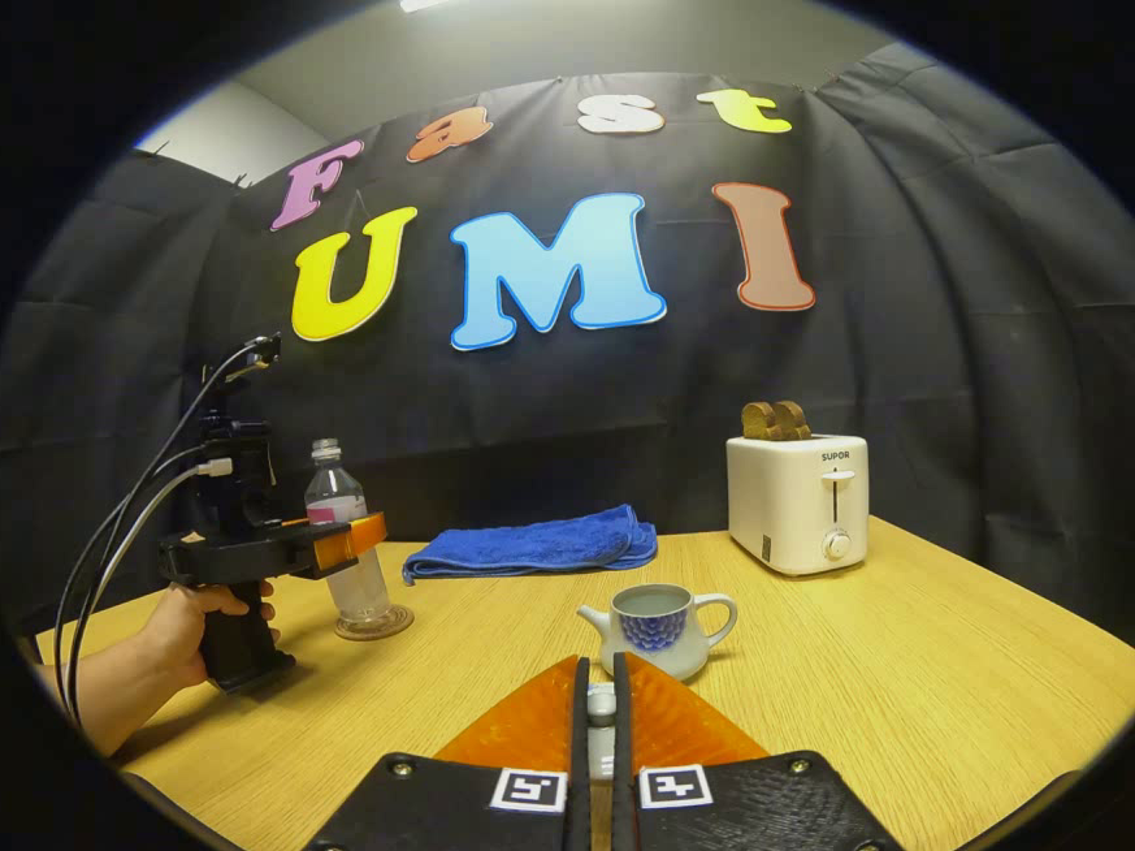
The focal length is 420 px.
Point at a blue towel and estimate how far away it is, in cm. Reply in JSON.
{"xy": [602, 541], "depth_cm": 55.1}
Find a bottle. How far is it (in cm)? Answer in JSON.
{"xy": [337, 502], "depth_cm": 32.8}
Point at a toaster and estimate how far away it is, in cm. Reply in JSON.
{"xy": [798, 502], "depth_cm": 40.4}
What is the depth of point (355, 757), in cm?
17.6
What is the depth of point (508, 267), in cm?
60.6
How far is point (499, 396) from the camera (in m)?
0.643
